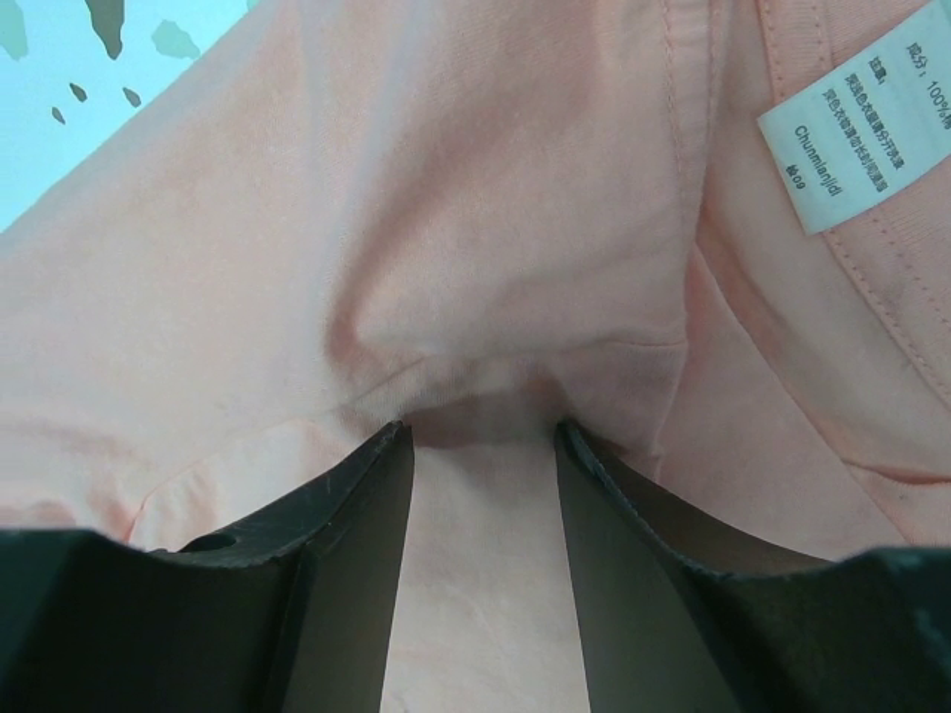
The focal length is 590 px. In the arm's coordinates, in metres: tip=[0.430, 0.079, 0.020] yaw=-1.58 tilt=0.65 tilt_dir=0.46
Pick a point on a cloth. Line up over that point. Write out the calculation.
Cloth: pixel (480, 222)
Where the gripper would land: (490, 426)
Offset right in the picture ~ 0.000 m
Offset up in the picture ~ 0.053 m
Picture right, in the arm's axes = (cos(yaw), sin(yaw)) = (cos(-1.58), sin(-1.58)) = (-0.009, -1.000)
Picture up, in the arm's axes = (-sin(yaw), cos(yaw)) = (1.000, -0.009)
Move = offset right * picture right + offset up * picture up = 0.000 * (-0.009, -1.000) + 0.053 * (1.000, -0.009) = (0.053, 0.000) m
New position = tip + move = (0.430, 0.079) + (0.053, 0.000) = (0.483, 0.079) m
Distance to move = sqrt(0.053**2 + 0.000**2) = 0.053 m
Lined up to begin with (within 0.02 m)? 0.053 >= 0.02, so no
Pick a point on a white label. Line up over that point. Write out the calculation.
White label: pixel (867, 129)
Where the gripper would land: (490, 426)
Offset right in the picture ~ 0.075 m
Offset up in the picture ~ 0.072 m
Picture right, in the arm's axes = (cos(yaw), sin(yaw)) = (cos(-1.58), sin(-1.58)) = (-0.009, -1.000)
Picture up, in the arm's axes = (-sin(yaw), cos(yaw)) = (1.000, -0.009)
Move = offset right * picture right + offset up * picture up = 0.075 * (-0.009, -1.000) + 0.072 * (1.000, -0.009) = (0.071, -0.076) m
New position = tip + move = (0.430, 0.079) + (0.071, -0.076) = (0.501, 0.003) m
Distance to move = sqrt(0.071**2 + (-0.076)**2) = 0.104 m
Lined up to begin with (within 0.02 m)? 0.104 >= 0.02, so no
